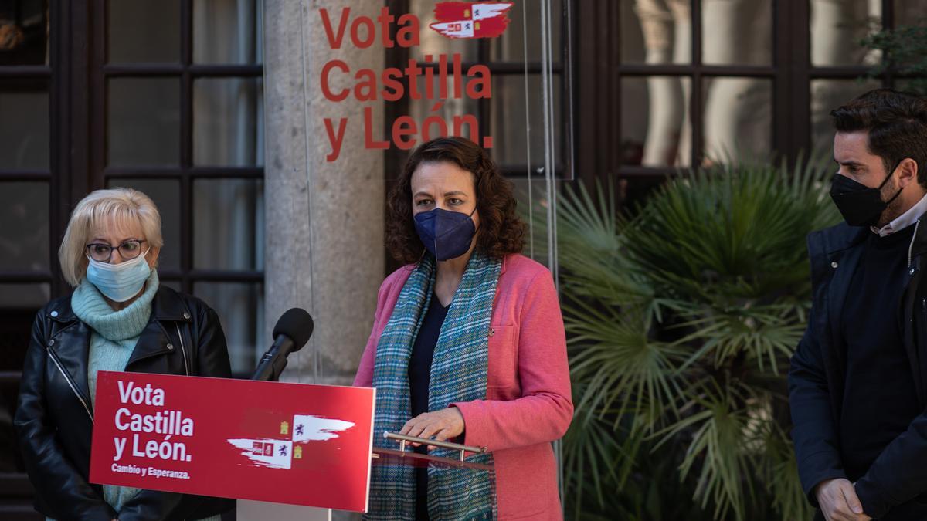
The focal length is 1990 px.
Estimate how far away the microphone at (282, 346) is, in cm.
406.6
